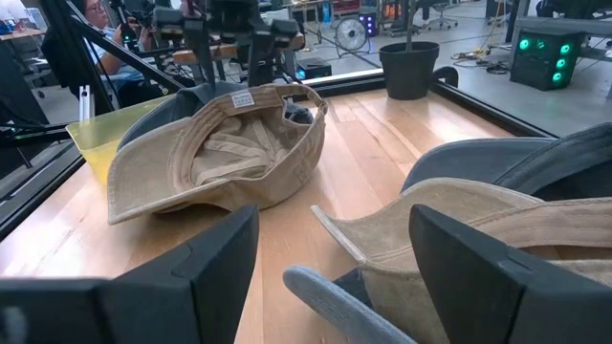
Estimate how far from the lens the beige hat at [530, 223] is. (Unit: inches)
8.4

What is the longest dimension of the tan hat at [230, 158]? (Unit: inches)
10.5

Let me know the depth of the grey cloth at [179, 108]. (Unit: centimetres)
45.2

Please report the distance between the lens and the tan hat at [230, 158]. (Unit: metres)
0.404

